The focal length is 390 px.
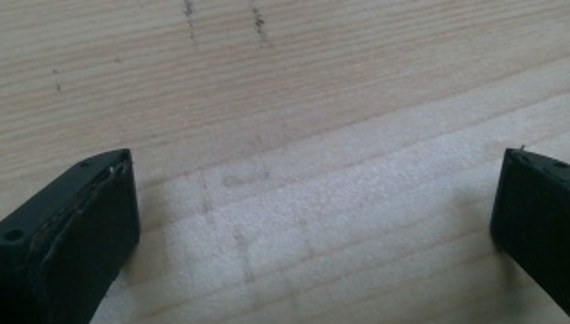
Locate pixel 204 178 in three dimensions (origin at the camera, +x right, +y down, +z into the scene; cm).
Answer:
(-2.1, 0.4, 10.3)

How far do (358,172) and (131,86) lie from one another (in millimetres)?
70

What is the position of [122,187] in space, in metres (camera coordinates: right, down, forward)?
(-0.033, 0.005, 0.078)

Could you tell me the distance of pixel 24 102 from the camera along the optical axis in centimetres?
10.9

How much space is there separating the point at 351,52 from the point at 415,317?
0.074 meters

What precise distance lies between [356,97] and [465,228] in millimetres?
45

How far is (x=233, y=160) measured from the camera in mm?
104

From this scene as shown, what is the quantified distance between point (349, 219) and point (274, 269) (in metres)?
0.023

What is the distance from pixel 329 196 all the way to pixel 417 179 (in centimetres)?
2.4

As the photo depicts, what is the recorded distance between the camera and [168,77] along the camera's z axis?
11.2 centimetres

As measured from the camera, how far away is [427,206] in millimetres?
102

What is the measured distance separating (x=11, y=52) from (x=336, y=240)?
0.369ft

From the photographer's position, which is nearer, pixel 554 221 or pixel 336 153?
pixel 554 221

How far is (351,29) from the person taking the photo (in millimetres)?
119

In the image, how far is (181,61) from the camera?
11.4 centimetres

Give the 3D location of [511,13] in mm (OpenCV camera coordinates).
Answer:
(72, -47, 123)

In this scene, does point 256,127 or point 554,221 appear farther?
point 256,127

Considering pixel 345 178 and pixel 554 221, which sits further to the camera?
pixel 345 178

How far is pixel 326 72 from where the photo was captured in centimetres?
11.4

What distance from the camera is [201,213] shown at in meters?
0.099

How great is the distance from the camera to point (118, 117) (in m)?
0.108
